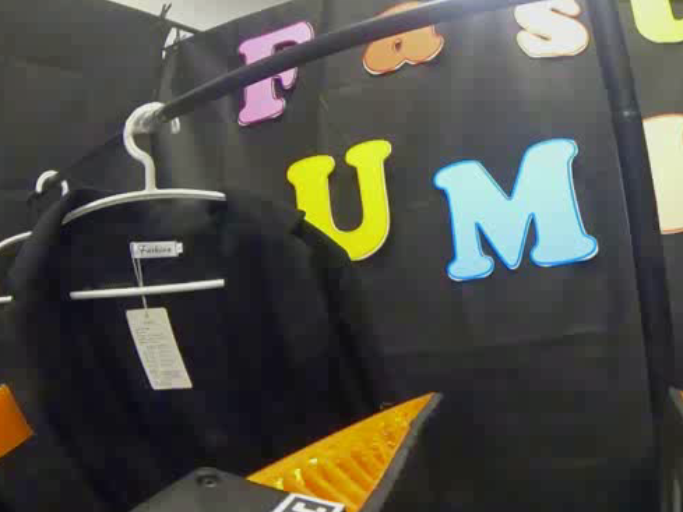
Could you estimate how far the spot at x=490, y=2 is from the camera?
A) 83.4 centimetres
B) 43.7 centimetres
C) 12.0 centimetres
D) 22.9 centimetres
D

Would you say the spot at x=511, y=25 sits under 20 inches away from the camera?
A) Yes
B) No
B

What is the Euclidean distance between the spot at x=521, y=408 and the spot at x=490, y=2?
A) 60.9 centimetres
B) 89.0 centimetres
B

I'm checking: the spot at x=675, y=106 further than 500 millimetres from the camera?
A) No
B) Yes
B

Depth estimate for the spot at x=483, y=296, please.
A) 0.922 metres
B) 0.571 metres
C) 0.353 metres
A

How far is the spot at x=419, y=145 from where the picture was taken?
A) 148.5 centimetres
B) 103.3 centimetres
B

